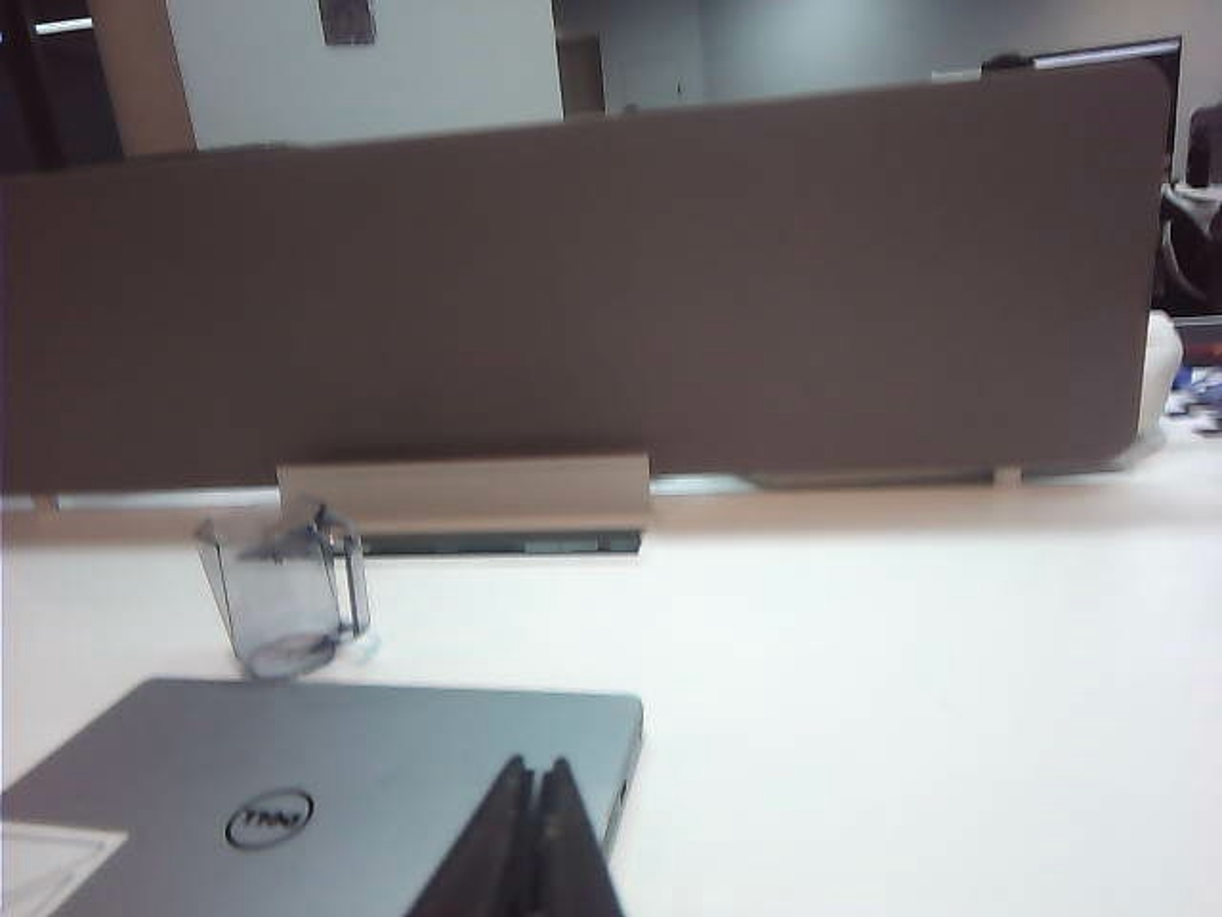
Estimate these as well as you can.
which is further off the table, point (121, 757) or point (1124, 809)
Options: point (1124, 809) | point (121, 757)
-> point (121, 757)
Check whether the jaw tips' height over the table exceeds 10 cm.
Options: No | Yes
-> Yes
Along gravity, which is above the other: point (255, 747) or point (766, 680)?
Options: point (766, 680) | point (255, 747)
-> point (255, 747)
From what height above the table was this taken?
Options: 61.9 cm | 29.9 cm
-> 29.9 cm
